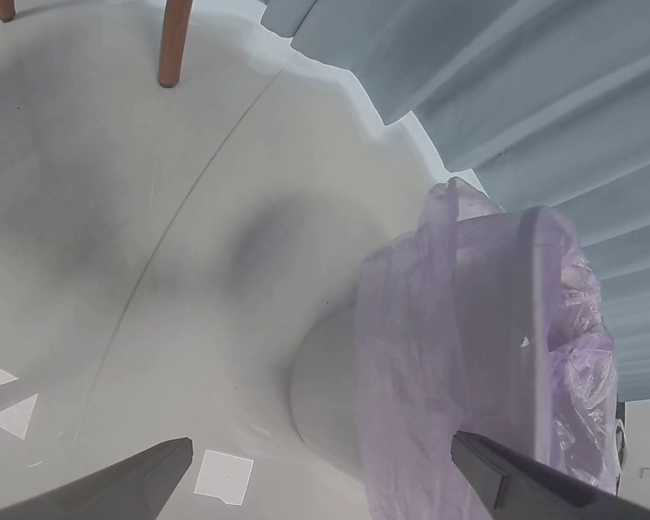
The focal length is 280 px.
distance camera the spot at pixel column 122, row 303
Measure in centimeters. About 22 cm
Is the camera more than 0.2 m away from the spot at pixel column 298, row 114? Yes
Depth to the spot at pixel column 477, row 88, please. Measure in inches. About 18 in
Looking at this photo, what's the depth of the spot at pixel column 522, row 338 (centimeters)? About 9 cm
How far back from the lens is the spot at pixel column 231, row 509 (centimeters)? About 20 cm
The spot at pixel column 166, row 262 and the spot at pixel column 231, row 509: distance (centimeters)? About 25 cm
